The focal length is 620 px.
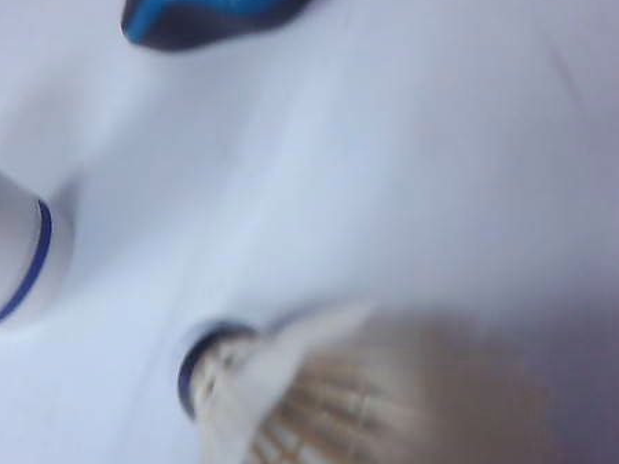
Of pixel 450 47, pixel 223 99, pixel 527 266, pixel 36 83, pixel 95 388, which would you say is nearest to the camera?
pixel 527 266

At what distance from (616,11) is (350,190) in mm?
74

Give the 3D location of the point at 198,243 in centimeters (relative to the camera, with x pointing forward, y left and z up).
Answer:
(19.7, 3.5, -0.3)

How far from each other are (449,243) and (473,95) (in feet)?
0.132

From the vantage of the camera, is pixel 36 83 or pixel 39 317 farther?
pixel 36 83

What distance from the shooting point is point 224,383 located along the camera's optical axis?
125 mm

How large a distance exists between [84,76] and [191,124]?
3.65 inches

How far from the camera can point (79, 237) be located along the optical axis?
0.236m

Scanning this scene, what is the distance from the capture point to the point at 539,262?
13.5 centimetres

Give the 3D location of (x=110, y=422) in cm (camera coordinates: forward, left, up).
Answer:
(18.6, 6.1, -5.8)

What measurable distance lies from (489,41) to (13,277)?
0.554ft

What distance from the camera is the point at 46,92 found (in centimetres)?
30.1

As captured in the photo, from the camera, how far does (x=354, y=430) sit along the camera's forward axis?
108 mm

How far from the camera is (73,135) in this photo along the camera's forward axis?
0.886ft

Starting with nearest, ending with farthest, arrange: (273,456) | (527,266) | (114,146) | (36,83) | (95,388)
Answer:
(273,456), (527,266), (95,388), (114,146), (36,83)

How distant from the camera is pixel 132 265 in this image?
211mm

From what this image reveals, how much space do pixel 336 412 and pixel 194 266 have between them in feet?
0.310

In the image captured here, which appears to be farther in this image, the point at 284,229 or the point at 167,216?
the point at 167,216

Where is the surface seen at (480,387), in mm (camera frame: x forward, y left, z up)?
(117, -31, -29)

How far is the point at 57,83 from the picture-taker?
29.9cm

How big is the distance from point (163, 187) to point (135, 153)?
2.9cm

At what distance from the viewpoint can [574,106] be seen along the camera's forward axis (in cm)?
14.6
